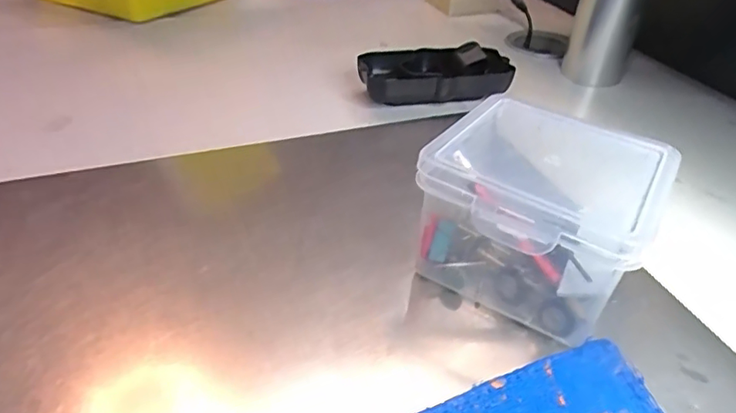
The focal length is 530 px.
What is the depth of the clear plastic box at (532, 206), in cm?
23.7
